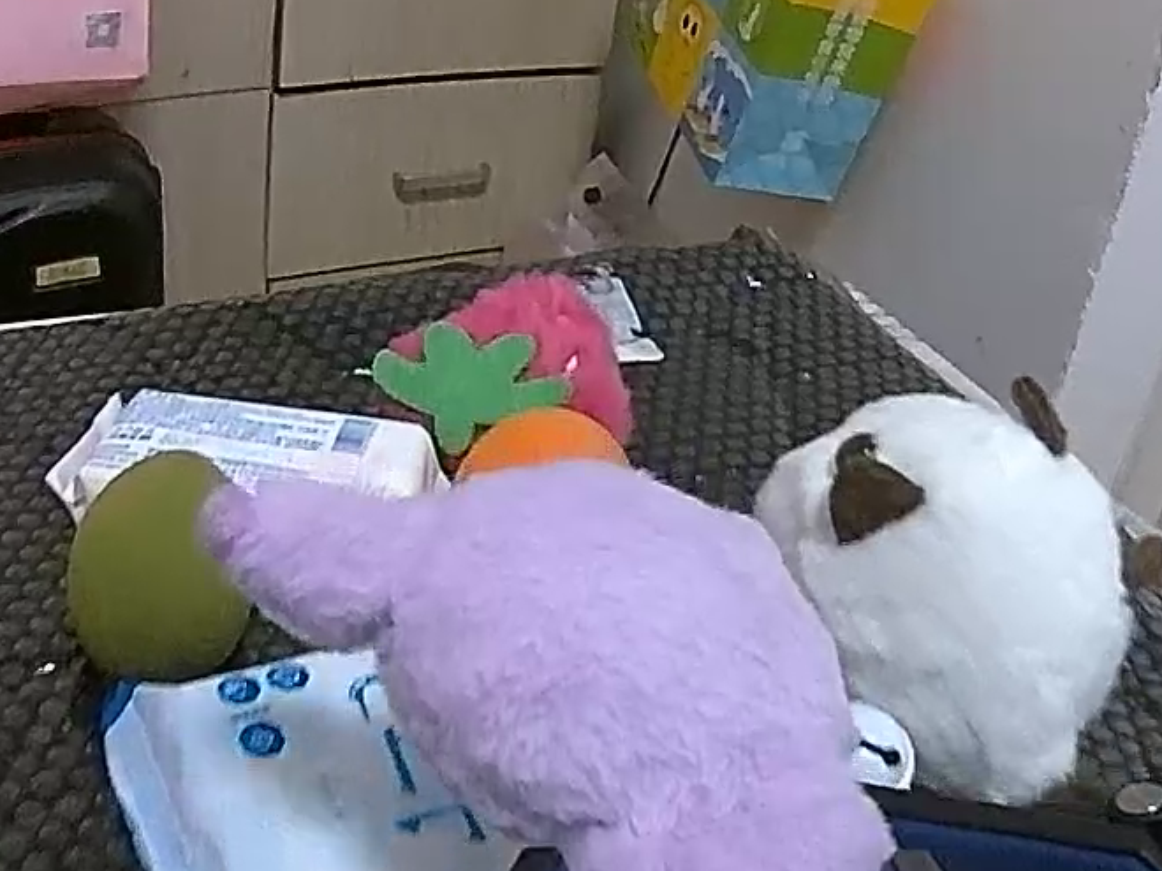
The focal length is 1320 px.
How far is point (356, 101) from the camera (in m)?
1.09
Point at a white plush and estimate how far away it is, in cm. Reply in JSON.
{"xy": [976, 614], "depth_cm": 24.3}
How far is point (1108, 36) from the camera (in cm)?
72.8
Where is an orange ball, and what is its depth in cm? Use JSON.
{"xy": [544, 424], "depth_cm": 28.9}
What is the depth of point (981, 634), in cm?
24.3
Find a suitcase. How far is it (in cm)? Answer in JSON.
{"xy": [16, 219], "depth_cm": 76.0}
